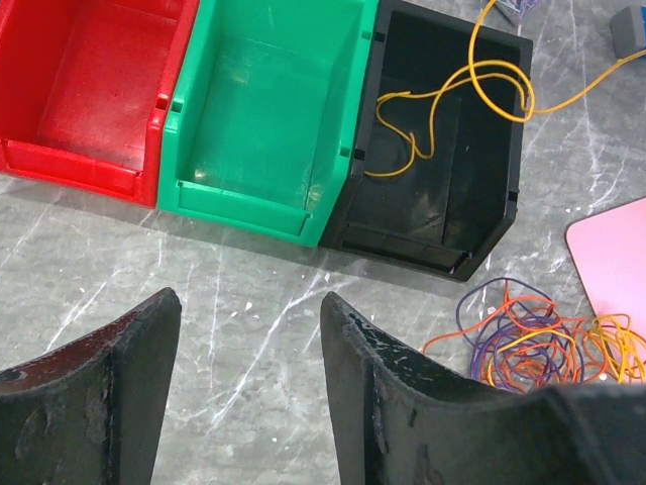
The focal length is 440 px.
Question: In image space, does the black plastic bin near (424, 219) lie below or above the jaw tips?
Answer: In the photo, the black plastic bin near (424, 219) is above the jaw tips.

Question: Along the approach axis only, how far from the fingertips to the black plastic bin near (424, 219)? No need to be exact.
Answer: Something like 0.17m.

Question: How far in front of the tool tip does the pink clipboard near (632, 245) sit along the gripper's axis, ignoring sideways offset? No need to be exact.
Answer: 0.17m along the approach axis.

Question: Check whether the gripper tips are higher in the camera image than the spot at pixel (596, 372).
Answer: Yes.

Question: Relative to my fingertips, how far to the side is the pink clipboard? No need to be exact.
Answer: Around 0.33m right.

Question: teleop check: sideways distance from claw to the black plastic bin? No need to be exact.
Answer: Around 0.14m right.

